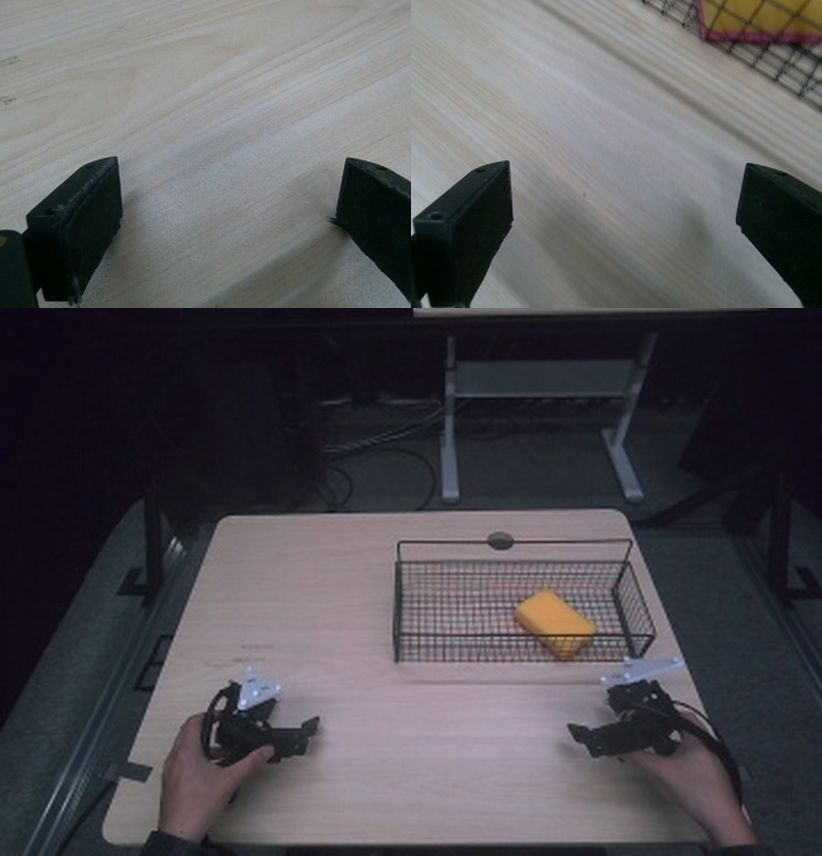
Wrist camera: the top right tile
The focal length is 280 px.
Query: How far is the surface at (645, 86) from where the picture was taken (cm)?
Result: 13.9 cm
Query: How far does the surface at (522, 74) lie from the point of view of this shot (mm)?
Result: 138 mm
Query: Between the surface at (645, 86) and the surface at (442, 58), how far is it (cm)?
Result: 10.6 cm
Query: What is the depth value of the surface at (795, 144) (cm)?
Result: 13.5 cm
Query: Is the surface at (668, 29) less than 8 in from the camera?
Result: yes
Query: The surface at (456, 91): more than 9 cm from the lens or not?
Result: yes
